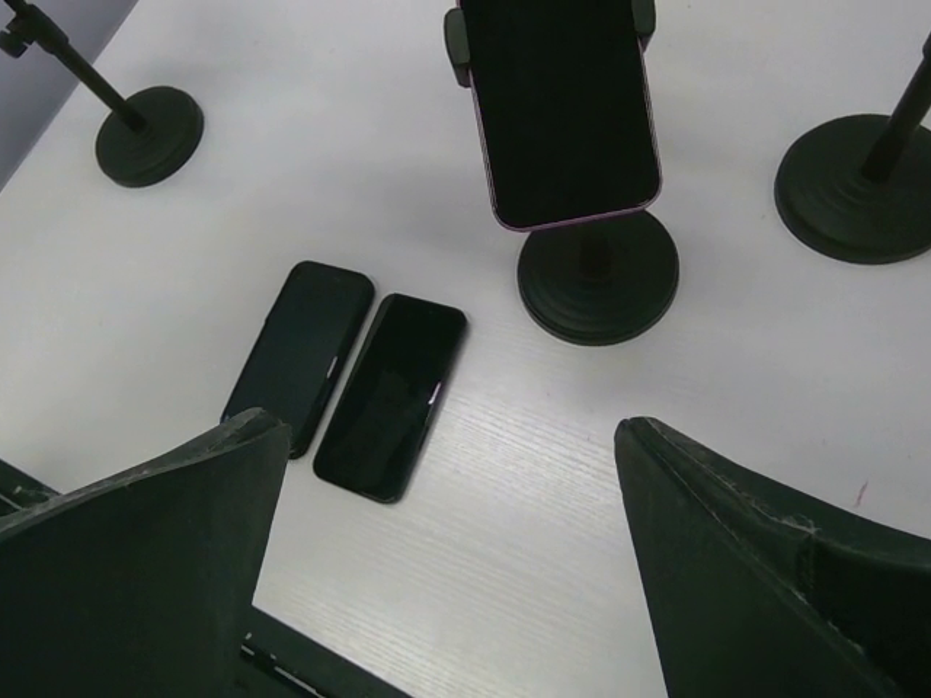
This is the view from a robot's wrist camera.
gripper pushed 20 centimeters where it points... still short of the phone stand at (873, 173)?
Yes
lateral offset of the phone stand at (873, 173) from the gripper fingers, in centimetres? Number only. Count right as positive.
27.3
